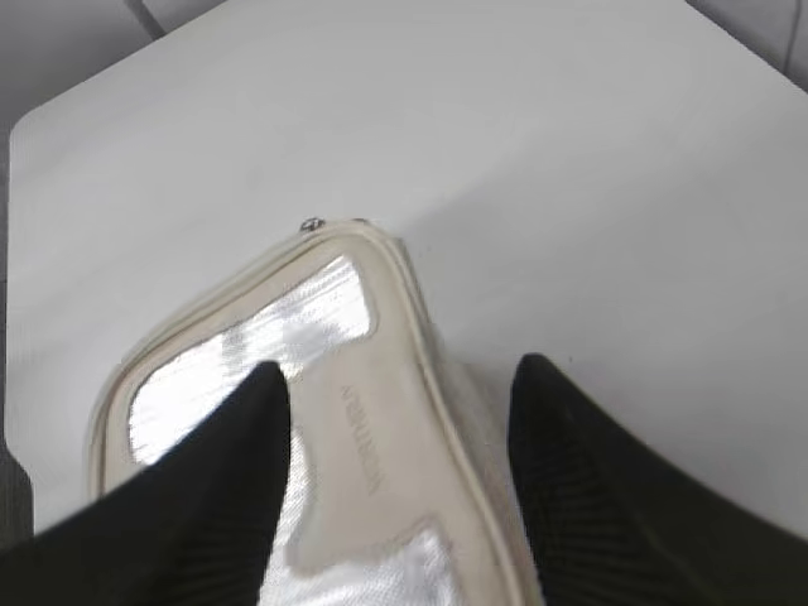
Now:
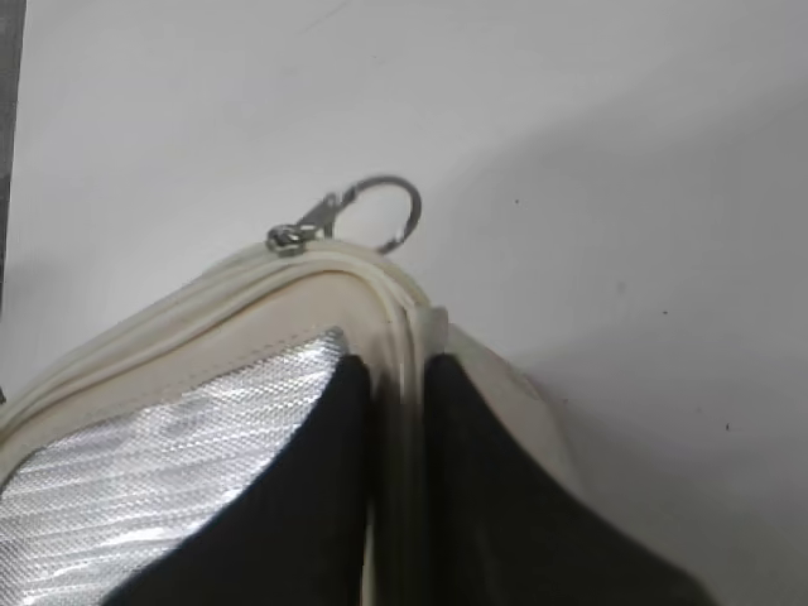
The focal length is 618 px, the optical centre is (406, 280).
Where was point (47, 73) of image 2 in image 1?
[45, 203]
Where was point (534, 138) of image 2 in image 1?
[430, 210]
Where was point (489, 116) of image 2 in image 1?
[400, 201]
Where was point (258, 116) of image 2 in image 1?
[235, 217]
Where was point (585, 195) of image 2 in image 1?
[463, 239]
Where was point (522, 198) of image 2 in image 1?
[426, 246]
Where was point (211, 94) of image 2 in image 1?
[195, 205]
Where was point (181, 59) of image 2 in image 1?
[168, 185]
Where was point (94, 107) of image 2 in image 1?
[92, 224]
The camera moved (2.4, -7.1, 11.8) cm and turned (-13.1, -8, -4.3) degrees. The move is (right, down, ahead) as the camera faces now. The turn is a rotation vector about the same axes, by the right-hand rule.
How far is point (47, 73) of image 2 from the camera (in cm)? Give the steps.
Match in image 1: (45, 203)
Lens distortion: small
Without the rotation = (45, 203) rotated by (13.1, 8, 4.3) degrees = (147, 39)
Parallax in x = 147 - 47 = 100 px
Pixels from centre = 147 - 406 = -259 px
Depth = (focal length × move right - pixels from centre × move ahead) / parallax = (618 × 2.4 - (-259) × 11.8) / 100 = (1483.2 - (-3056.2)) / 100 = 4539.4 / 100 = 45.4 cm
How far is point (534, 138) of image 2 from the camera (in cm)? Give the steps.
Match in image 1: (430, 210)
Lens distortion: small
Without the rotation = (430, 210) rotated by (13.1, 8, 4.3) degrees = (533, 63)
Parallax in y = 63 - 138 = -75 px
Pixels from centre = 63 - 280 = -217 px
Depth = (focal length × move down - pixels from centre × move ahead) / parallax = (618 × (-7.1) - (-217) × 11.8) / (-75) = (-4387.8 - (-2560.6)) / (-75) = -1827.2 / (-75) = 24.4 cm
